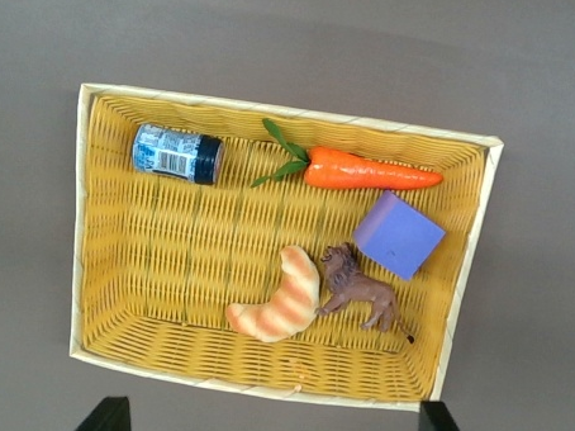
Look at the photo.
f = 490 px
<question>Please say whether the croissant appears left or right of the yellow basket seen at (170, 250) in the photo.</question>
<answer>Right</answer>
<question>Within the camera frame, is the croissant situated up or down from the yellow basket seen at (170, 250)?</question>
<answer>Down</answer>
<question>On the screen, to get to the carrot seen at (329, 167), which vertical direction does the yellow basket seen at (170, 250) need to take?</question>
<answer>Up</answer>
